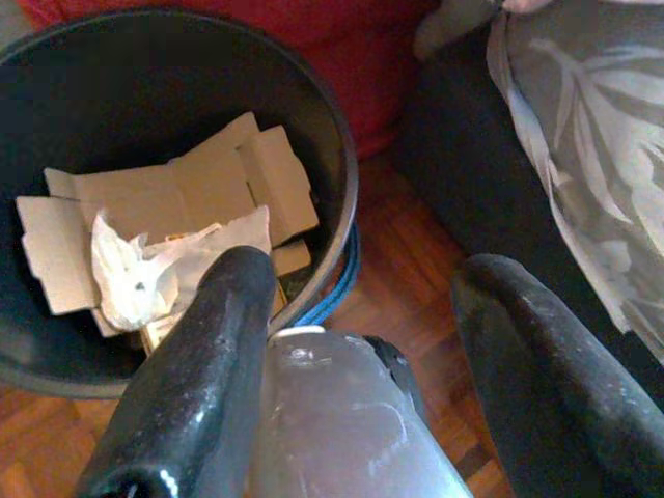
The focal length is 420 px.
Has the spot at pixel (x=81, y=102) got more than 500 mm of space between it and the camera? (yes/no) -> no
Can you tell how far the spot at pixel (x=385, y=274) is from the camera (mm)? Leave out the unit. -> 577
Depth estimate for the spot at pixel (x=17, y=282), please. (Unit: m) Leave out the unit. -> 0.335
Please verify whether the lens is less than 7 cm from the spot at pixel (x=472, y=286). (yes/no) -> no
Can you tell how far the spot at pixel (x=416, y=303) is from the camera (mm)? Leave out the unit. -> 568
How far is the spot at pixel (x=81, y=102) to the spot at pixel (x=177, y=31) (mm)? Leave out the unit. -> 106
